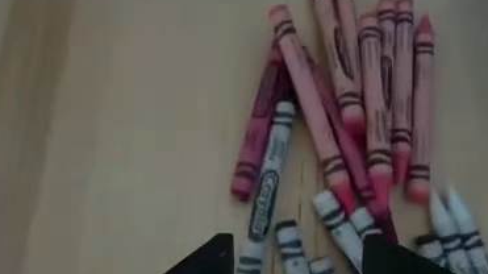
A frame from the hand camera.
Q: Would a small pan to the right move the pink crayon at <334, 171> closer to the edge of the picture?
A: No
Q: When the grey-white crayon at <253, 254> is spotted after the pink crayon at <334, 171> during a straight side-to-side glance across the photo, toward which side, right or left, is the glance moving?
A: Left
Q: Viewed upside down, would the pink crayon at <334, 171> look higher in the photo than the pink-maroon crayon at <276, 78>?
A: Yes
